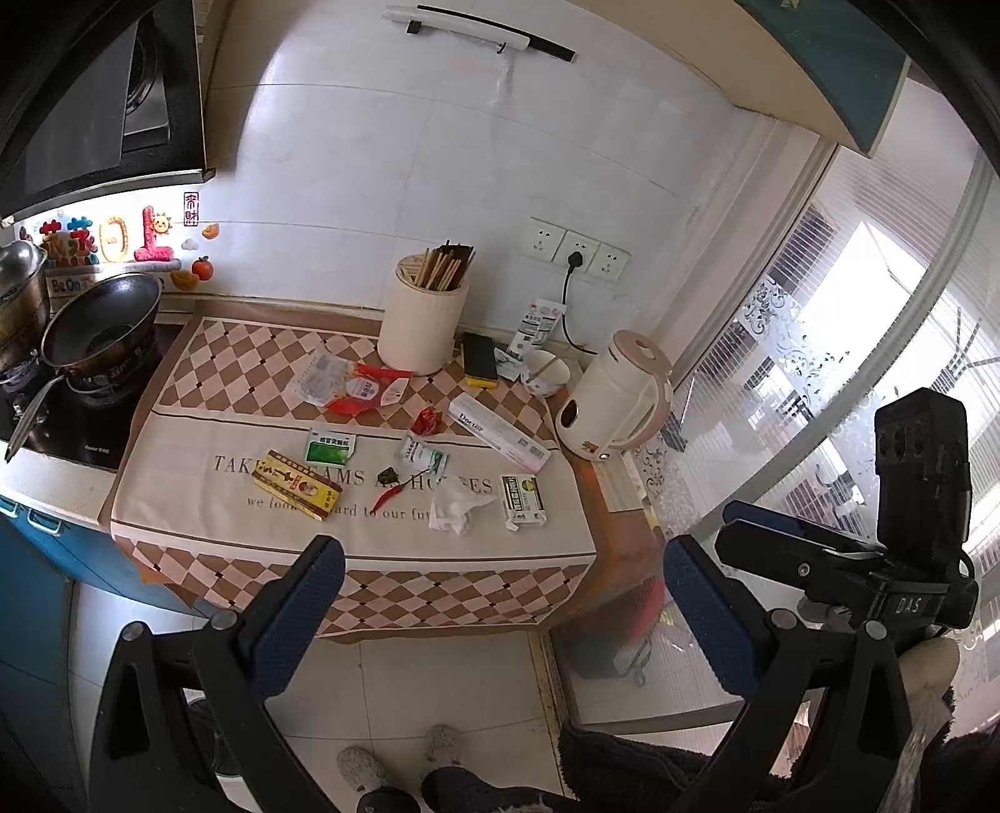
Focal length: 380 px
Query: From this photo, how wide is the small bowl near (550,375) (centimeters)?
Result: Looks like 10.8 cm.
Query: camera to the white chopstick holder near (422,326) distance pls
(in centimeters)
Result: The depth is 65.3 cm.
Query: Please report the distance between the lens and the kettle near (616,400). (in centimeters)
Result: Somewhere near 65.0 cm.
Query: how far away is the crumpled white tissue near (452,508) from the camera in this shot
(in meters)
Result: It's 0.553 m away.
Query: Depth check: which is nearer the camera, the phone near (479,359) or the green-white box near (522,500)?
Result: The green-white box, it seems.
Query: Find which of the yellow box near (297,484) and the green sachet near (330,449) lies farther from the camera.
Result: The green sachet, I'd say.
